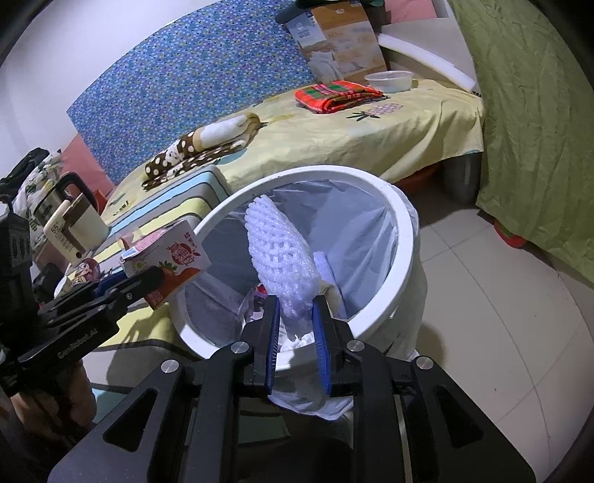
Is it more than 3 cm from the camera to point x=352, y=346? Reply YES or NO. YES.
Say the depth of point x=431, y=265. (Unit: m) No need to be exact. 0.66 m.
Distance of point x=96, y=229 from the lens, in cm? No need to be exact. 42 cm.
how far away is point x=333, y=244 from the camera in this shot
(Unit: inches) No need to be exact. 12 in.
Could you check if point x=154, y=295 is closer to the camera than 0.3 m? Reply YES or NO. YES.
